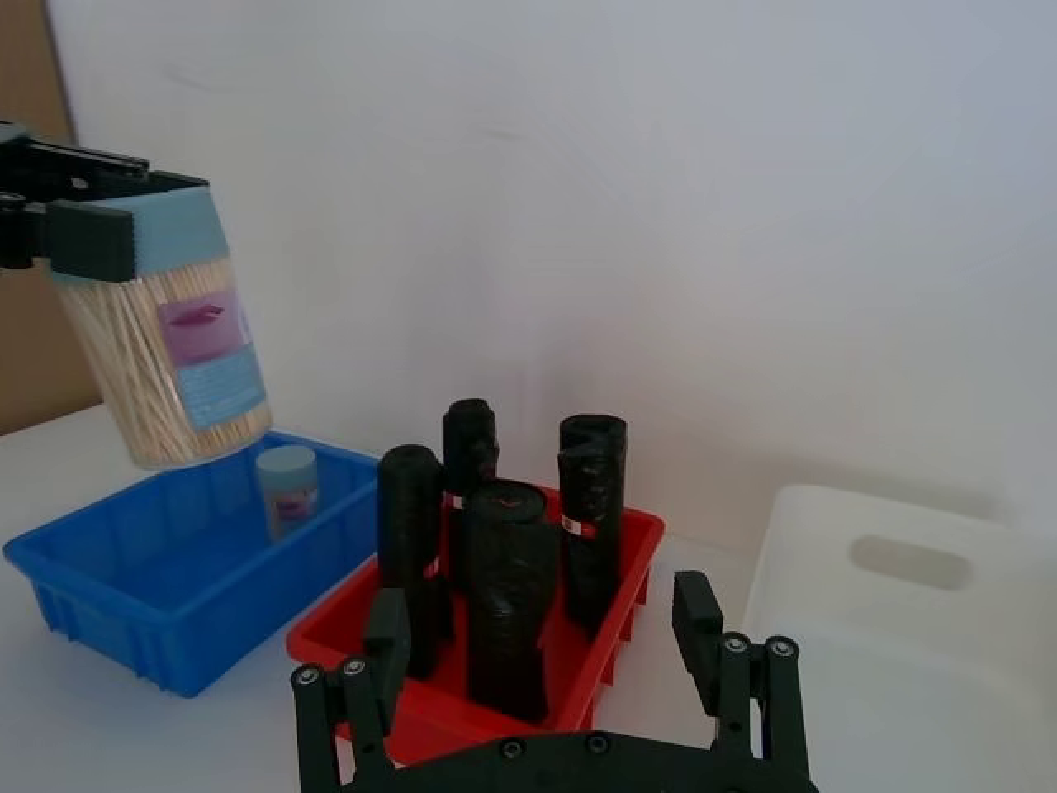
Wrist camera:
Q1. Do you know how wide the pale blue lid at (284, 466) is?
1. 7.9 centimeters
2. 4.7 centimeters
A1. 2

Q2. How far into the scene is the pale blue lid at (284, 466), counting from the camera?
1. 54.8 centimeters
2. 29.6 centimeters
3. 101.6 centimeters
A2. 1

